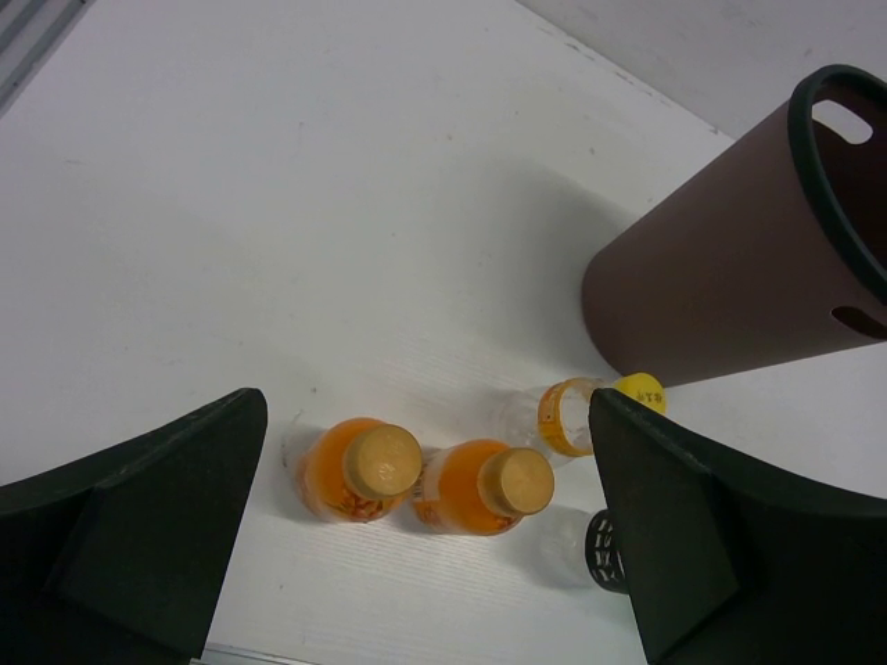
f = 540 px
Measured from the gripper's fingertips, the closer of the brown bin at 753,269 and the yellow cap at 383,457 is the yellow cap.
Which way the brown bin at 753,269 moves to reach the orange bottle at 478,485, left or right in the image: left.
The vertical direction in the picture that takes the orange bottle at 478,485 to the brown bin at 753,269 is up.
